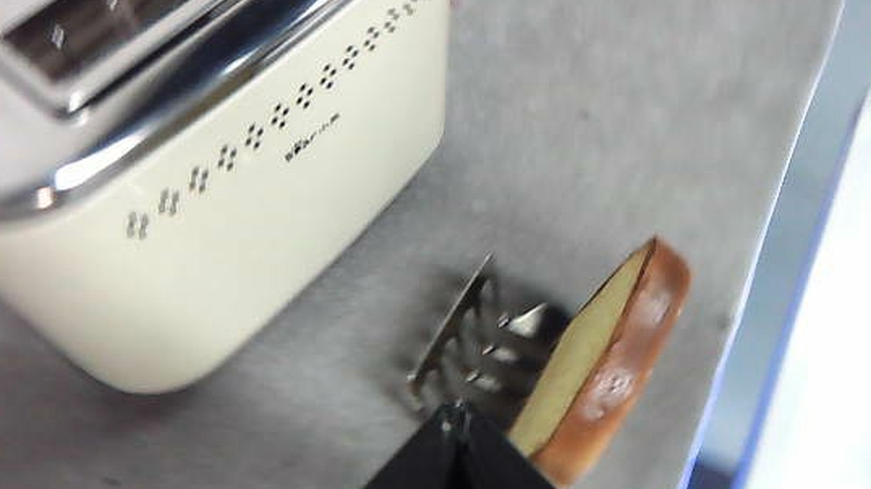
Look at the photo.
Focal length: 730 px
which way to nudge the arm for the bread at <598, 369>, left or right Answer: Right
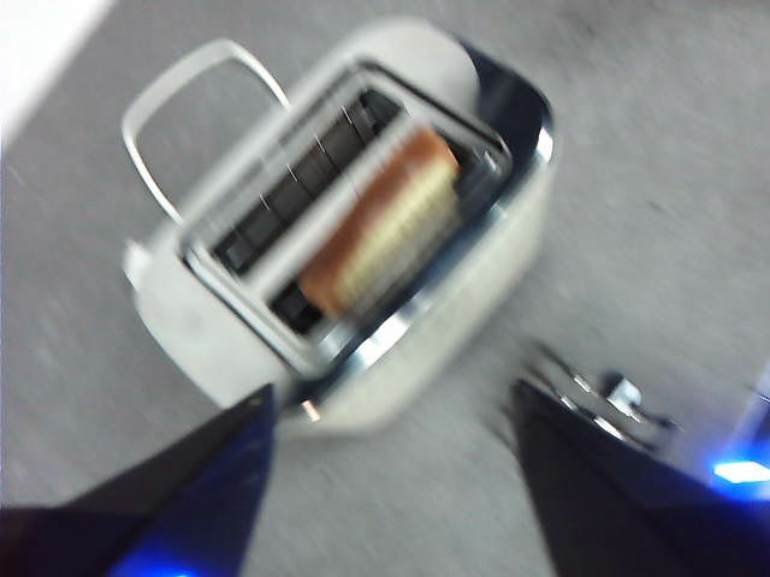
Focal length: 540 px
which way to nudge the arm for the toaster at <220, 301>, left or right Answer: Left
